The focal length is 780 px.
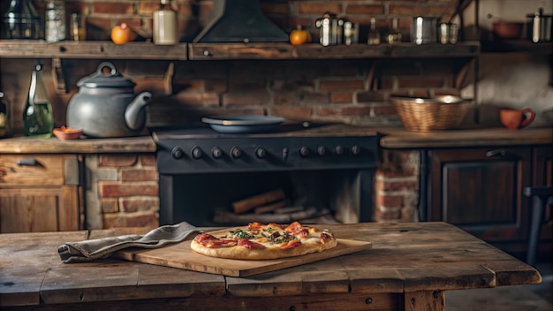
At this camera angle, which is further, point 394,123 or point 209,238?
point 394,123

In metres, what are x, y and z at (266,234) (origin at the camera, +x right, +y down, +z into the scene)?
(-0.03, 0.23, 2.24)

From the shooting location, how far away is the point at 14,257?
84.3 inches

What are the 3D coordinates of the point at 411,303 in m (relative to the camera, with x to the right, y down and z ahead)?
(0.34, 0.37, 1.98)

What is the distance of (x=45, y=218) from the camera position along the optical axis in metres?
3.85

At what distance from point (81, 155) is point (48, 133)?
0.38 metres

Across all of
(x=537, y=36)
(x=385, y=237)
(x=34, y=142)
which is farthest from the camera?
(x=537, y=36)

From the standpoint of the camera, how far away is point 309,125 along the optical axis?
443 cm

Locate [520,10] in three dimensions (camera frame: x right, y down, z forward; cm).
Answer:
(145, -86, 465)

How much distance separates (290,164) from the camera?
4.00 meters

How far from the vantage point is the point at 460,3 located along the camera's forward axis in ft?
15.3

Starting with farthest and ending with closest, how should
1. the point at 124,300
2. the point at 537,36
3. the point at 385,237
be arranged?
the point at 537,36 → the point at 385,237 → the point at 124,300

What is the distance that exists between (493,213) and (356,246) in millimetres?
2241

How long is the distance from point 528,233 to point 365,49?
1.34 m

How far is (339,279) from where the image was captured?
192cm

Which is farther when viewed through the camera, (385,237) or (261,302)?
(385,237)

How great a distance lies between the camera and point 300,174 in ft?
15.3

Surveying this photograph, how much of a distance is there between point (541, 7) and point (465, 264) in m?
3.04

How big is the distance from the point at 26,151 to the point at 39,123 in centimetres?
35

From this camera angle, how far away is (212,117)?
14.5 ft

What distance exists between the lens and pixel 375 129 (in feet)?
14.5

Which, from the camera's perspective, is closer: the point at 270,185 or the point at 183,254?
the point at 183,254

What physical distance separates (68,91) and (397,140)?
6.09 feet
